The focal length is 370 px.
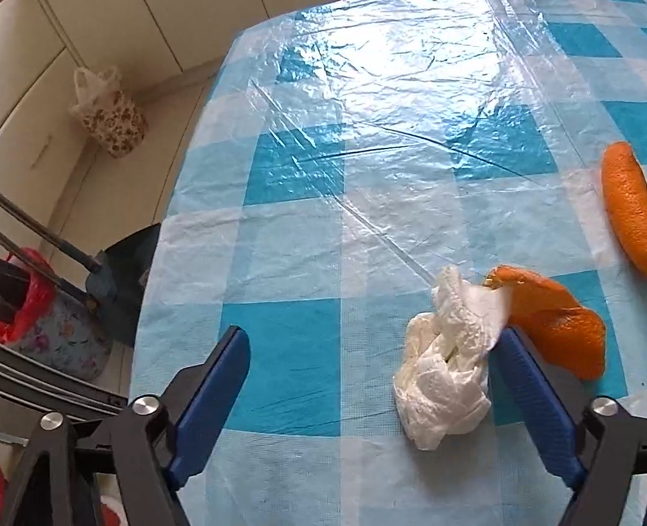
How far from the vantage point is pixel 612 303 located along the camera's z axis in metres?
0.116

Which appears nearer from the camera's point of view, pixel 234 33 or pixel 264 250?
pixel 264 250

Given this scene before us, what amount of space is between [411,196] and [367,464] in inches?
4.72

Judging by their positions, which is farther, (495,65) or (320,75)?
(320,75)

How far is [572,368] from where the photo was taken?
99mm

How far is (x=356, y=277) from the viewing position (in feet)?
0.512

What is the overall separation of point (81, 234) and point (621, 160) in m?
1.243

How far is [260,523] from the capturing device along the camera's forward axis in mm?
114

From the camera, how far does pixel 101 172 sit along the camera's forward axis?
110.2cm

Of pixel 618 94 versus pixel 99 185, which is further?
pixel 99 185

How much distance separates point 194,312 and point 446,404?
12.1 centimetres

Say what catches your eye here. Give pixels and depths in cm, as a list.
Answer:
- blue checked tablecloth (315, 180): 19.0 cm
- crumpled white tissue (446, 365): 11.0 cm
- dustpan (118, 263): 74.0 cm
- curled orange peel (553, 323): 10.2 cm
- long orange peel (634, 210): 11.3 cm
- floral bag (106, 114): 95.2 cm

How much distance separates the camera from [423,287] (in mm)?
146

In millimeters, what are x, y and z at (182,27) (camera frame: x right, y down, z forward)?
(-490, -744, 954)

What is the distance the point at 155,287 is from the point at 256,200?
0.073 meters

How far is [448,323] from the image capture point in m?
0.116

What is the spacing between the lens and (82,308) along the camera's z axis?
2.124 feet

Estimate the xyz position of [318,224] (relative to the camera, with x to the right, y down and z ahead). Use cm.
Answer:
(-0.3, -1.8, 17.5)
